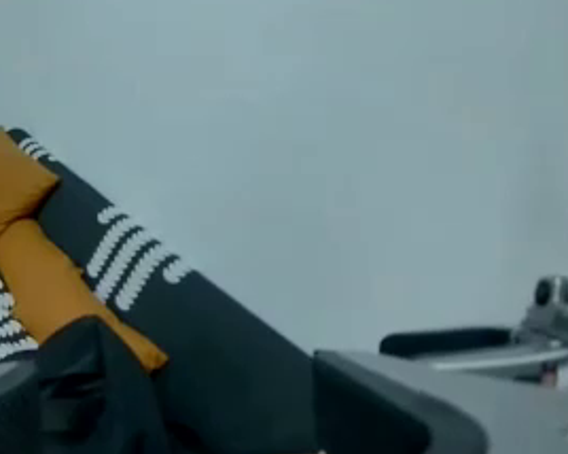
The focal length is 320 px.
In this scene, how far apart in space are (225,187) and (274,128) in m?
0.163

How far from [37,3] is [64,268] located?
4.340 feet

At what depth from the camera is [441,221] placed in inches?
21.98

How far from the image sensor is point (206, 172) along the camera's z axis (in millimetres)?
705

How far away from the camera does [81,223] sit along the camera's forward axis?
29.13 inches

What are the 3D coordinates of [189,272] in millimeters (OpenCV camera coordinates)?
(-203, 104, 687)

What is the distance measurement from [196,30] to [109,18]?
396mm

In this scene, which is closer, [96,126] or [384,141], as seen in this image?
[384,141]

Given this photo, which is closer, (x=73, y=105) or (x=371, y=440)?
(x=371, y=440)

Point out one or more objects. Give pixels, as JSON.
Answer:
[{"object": "backpack", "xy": [83, 429]}]

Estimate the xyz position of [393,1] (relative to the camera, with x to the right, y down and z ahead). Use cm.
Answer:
(23.6, -41.7, 55.7)

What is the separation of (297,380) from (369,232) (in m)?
0.295

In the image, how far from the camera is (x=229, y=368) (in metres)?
0.600

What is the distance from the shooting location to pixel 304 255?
0.637 meters

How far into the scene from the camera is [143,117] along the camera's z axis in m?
0.764

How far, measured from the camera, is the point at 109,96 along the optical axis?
807 millimetres

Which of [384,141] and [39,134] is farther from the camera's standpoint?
[39,134]

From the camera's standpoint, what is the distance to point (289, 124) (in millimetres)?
639
